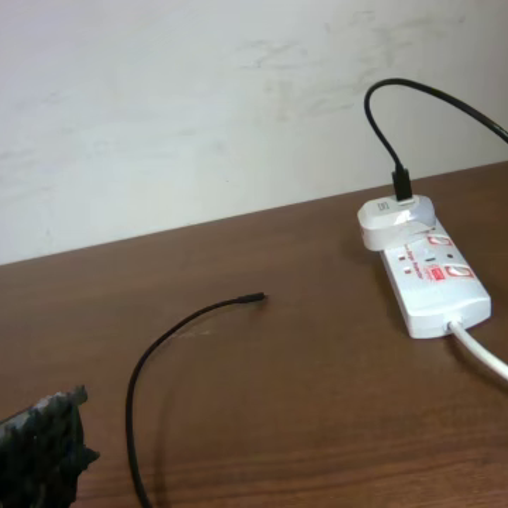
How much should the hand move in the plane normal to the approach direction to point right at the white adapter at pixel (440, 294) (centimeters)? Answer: right by 10.2 centimeters and down by 10.1 centimeters
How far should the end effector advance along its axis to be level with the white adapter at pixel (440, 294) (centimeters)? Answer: around 23.1 centimeters
